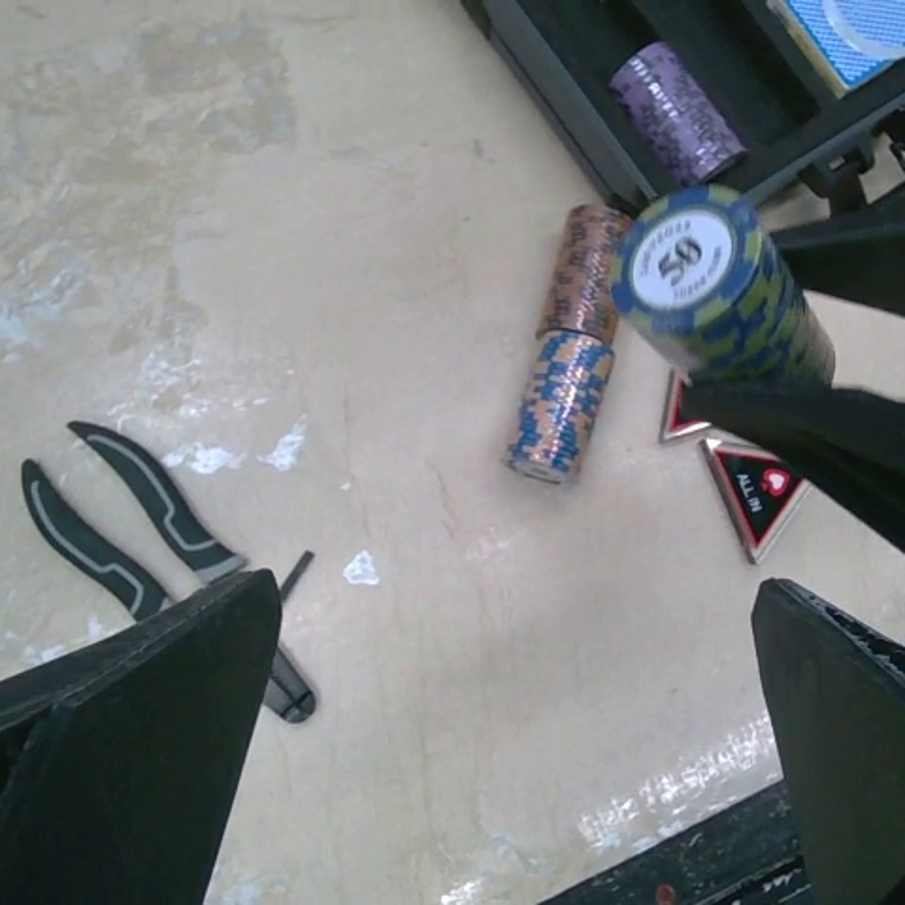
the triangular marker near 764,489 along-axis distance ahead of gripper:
194 millimeters
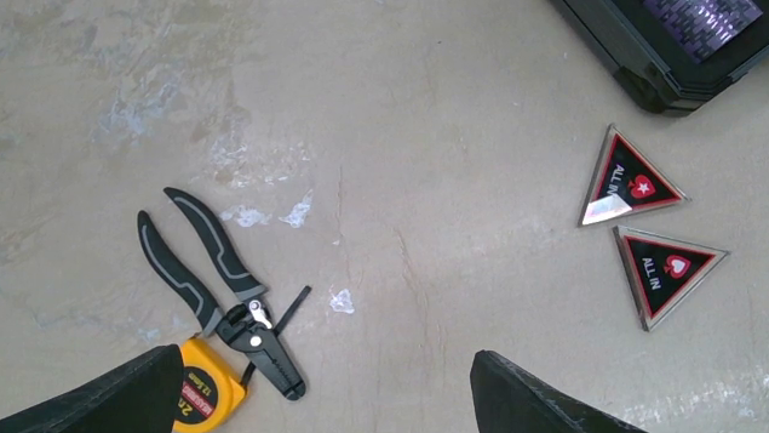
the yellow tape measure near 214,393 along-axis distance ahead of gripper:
95 millimeters
